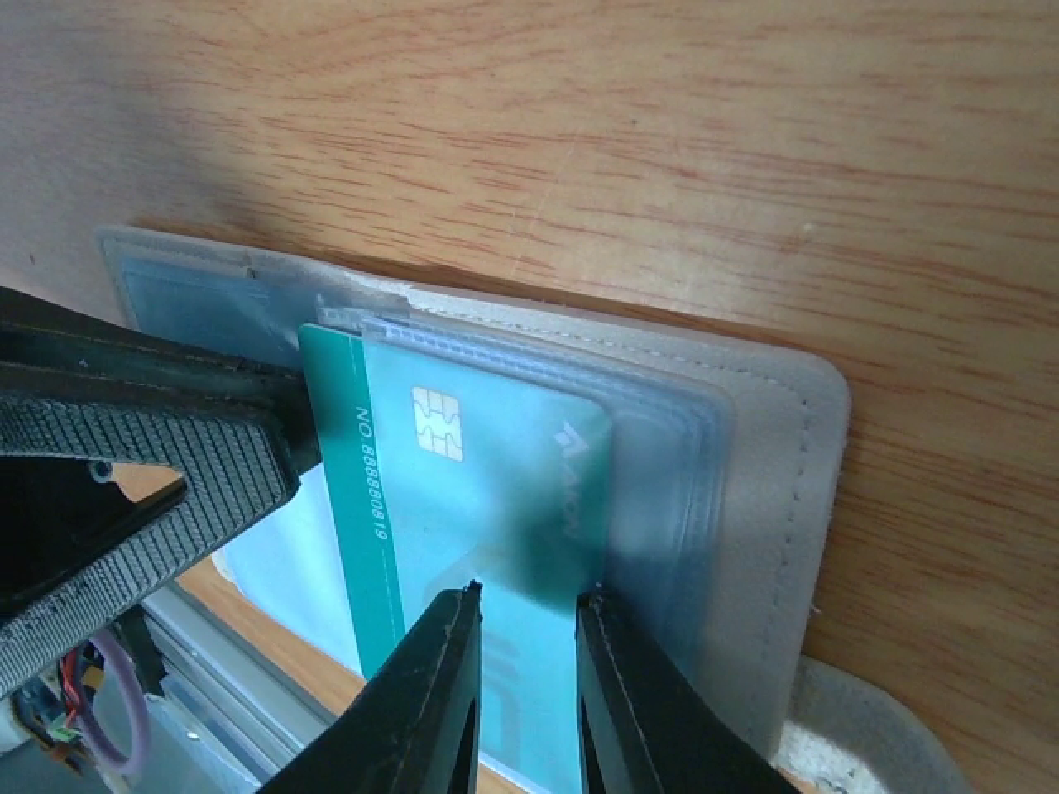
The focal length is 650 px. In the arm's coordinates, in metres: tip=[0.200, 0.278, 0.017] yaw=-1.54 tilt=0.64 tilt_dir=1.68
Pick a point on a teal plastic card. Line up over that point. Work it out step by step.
Teal plastic card: pixel (469, 472)
Where the gripper would land: (544, 606)
Gap right in the picture ≈ -0.013 m
Gap up in the picture ≈ 0.019 m
Picture right, in the arm's axes = (cos(yaw), sin(yaw)) = (cos(-1.54), sin(-1.54)) = (0.031, -1.000)
Picture up, in the arm's axes = (-sin(yaw), cos(yaw)) = (1.000, 0.031)
Move = gap right · picture right + gap up · picture up = -0.013 · (0.031, -1.000) + 0.019 · (1.000, 0.031) = (0.019, 0.014) m
New position = tip + move = (0.200, 0.278) + (0.019, 0.014) = (0.219, 0.292) m
Distance to move = √(0.019² + 0.014²) = 0.024 m
Already lined up (within 0.02 m)? 0.024 ≥ 0.02, so no
